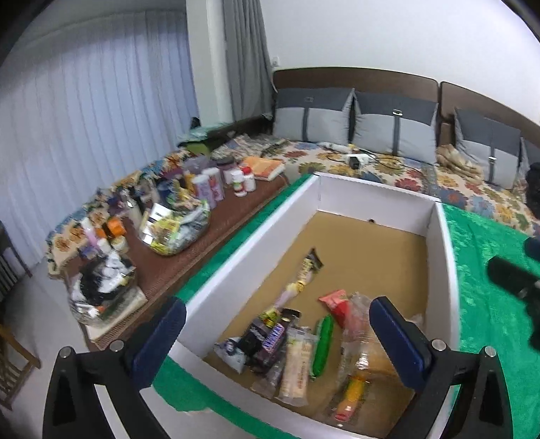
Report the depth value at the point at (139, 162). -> 2.297 m
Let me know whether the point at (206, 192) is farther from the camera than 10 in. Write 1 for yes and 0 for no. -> 1
